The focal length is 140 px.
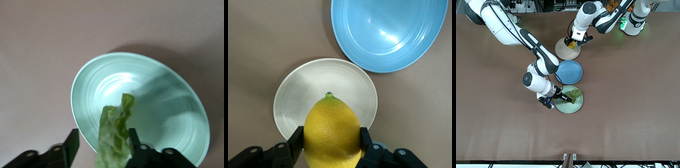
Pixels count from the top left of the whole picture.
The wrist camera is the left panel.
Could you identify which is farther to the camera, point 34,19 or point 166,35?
point 34,19

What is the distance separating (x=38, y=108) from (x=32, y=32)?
0.19m

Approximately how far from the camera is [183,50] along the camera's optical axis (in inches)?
5.67

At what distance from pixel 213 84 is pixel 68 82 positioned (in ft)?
0.73

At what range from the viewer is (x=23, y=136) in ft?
1.44

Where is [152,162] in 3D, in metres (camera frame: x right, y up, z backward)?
(0.030, -0.060, -0.103)

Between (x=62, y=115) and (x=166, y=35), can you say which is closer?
(x=166, y=35)

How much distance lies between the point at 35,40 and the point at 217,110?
0.31 meters

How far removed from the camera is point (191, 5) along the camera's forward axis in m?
0.13

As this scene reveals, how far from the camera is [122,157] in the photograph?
0.15 m

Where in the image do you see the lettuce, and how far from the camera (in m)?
(115, 136), 0.156 m

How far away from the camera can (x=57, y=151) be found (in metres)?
0.11

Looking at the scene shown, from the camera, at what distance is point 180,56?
0.15 m

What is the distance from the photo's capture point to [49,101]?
0.31 meters

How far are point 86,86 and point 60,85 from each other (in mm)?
87

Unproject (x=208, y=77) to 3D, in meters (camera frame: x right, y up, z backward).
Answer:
(0.101, 0.007, -0.142)

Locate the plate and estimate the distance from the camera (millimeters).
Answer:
[168,105], 169 millimeters

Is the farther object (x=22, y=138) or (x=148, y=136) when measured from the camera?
(x=22, y=138)

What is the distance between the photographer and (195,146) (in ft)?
0.54
